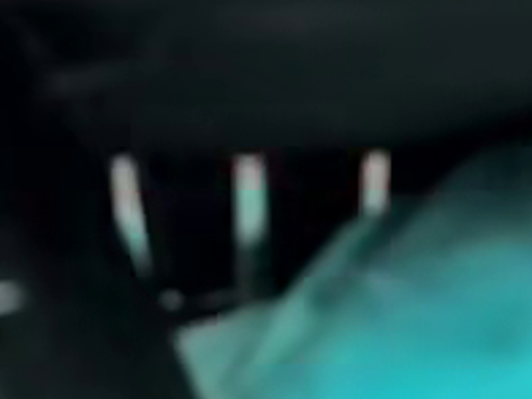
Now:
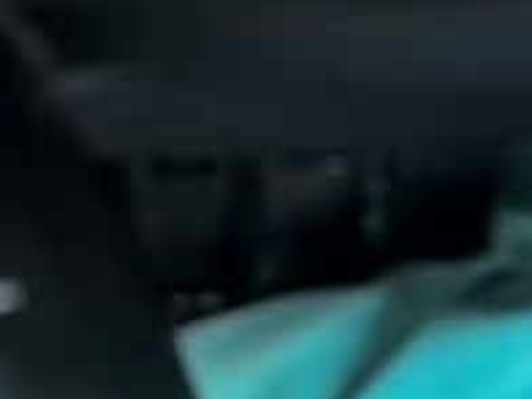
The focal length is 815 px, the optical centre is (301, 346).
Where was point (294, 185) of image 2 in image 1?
moved
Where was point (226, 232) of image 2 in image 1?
moved
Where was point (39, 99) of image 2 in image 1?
on the gripper
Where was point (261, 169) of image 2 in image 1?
moved
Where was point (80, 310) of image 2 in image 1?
on the gripper
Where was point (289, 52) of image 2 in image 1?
on the gripper
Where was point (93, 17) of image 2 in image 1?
on the gripper
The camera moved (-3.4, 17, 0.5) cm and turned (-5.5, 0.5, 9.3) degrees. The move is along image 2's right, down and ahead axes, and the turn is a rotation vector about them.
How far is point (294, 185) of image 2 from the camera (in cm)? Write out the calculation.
Match in image 1: it moved, so can't triangulate
Estimated depth ≈ 10.7 cm
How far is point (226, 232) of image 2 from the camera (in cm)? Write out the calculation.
Match in image 1: it moved, so can't triangulate
Estimated depth ≈ 10.9 cm
